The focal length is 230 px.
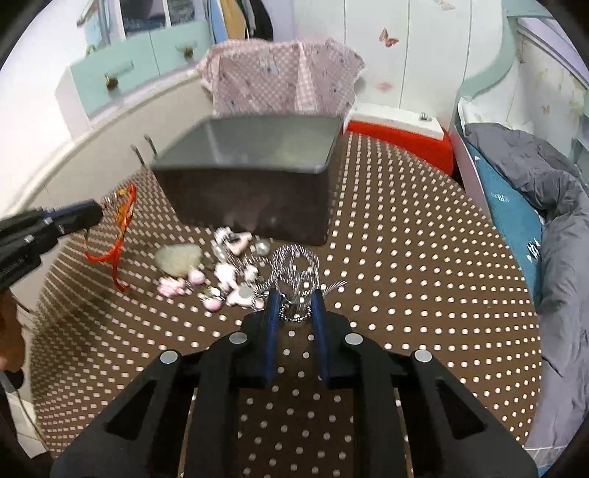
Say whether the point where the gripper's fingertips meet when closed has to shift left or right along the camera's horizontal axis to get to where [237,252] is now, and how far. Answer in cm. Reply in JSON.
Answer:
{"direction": "left", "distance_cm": 4.2}

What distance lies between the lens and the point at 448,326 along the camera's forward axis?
0.390 ft

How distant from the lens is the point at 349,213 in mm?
190

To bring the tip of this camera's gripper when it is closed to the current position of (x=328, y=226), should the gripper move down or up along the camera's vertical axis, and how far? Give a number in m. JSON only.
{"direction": "up", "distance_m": 0.046}

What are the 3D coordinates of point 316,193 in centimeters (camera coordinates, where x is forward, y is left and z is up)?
(13.2, -1.4, 2.8)

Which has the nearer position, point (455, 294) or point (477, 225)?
point (455, 294)

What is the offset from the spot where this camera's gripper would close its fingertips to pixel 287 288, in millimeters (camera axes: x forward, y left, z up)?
(21, 5, 4)

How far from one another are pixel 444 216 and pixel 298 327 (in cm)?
16.4

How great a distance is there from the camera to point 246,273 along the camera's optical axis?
15.5cm

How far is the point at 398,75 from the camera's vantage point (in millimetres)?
1042

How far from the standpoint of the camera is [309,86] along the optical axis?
70.2 centimetres

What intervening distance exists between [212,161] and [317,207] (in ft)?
0.247

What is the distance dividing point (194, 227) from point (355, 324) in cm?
15.9

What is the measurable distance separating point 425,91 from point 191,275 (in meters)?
1.604

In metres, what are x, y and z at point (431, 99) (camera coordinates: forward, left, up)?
(1.056, -0.891, 0.907)

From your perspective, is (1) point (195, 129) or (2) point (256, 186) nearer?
(2) point (256, 186)

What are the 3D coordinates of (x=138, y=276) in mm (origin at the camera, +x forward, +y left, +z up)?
(167, 138, -32)

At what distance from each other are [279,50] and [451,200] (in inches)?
33.25

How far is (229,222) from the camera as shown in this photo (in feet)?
0.583

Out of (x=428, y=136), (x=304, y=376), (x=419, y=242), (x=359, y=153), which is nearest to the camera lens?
(x=304, y=376)

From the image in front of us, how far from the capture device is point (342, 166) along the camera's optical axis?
0.235 m

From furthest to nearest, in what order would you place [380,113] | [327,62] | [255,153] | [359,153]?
[380,113] → [327,62] → [359,153] → [255,153]

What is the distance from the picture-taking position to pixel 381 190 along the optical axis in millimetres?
203

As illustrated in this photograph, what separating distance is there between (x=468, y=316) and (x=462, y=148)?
125.3 centimetres

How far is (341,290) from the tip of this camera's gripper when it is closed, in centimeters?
3.5

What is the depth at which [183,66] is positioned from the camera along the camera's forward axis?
0.724 meters

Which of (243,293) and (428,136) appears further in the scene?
(428,136)
